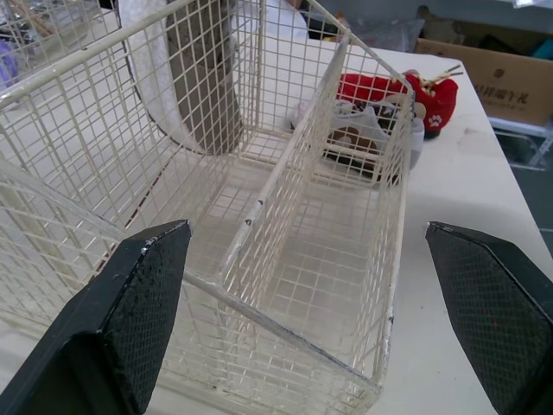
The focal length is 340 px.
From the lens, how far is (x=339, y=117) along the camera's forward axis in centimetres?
36.0

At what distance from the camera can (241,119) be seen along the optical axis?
36.5 cm

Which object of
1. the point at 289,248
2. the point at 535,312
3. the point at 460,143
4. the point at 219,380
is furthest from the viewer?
the point at 460,143

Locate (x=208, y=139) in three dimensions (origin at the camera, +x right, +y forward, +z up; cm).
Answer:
(-6.3, 31.2, 6.2)

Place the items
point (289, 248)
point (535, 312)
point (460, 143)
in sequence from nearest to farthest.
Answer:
point (535, 312) → point (289, 248) → point (460, 143)

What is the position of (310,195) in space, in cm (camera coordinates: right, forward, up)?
(3.3, 34.0, 1.2)

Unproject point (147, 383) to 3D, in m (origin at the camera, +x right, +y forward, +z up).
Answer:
(-0.027, 0.071, -0.037)

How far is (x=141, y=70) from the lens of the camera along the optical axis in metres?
0.224

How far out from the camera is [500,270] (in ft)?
0.219

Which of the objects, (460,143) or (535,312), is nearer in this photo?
(535,312)

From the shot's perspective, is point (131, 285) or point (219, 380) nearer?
point (131, 285)

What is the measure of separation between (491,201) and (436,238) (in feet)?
1.067

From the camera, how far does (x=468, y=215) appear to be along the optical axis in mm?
343

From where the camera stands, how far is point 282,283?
269 millimetres

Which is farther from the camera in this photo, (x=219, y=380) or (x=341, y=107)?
(x=341, y=107)

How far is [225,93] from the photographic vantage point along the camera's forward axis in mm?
302

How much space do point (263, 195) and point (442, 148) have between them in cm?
36.7

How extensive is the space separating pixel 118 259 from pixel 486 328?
0.257 ft

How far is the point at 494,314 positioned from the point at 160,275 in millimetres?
72

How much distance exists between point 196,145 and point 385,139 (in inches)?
7.18

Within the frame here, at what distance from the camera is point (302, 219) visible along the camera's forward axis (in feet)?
1.040

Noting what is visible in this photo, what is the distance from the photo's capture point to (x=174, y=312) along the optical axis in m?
0.091

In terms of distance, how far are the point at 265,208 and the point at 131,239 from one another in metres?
0.073
